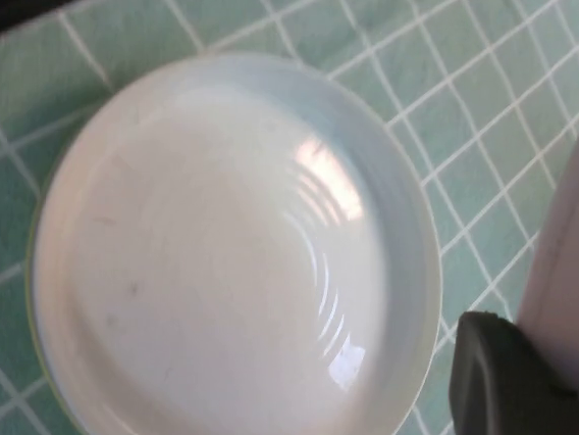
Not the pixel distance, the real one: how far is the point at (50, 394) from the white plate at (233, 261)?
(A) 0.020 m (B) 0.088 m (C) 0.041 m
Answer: (B)
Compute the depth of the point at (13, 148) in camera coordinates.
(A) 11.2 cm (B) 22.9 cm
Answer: (B)
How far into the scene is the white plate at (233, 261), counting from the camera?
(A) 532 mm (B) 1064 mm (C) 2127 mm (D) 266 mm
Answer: (D)
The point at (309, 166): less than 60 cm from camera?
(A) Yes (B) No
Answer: (A)
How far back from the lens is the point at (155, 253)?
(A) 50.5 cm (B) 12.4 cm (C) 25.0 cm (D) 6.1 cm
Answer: (C)
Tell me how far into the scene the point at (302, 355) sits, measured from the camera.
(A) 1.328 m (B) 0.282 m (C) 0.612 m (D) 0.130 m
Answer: (B)
